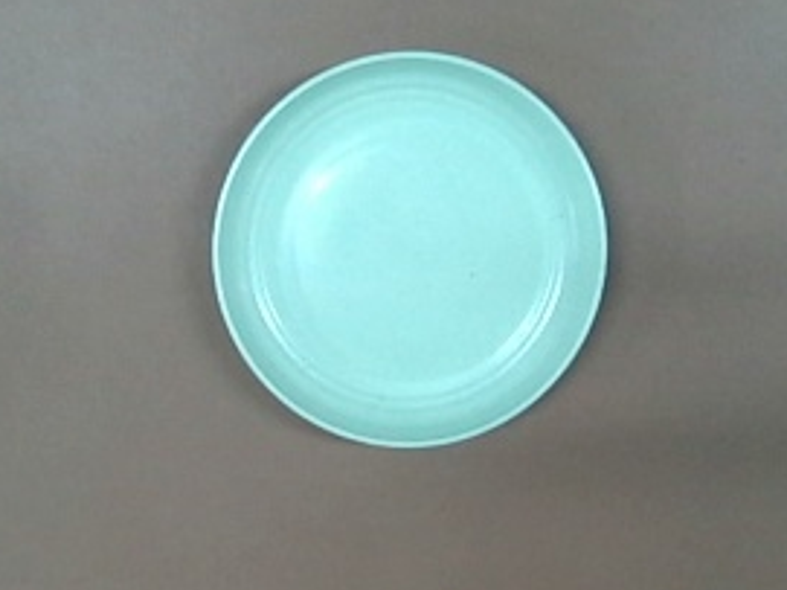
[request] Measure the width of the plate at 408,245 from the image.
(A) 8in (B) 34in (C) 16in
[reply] A
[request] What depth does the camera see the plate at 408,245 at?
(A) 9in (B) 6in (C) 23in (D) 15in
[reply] C
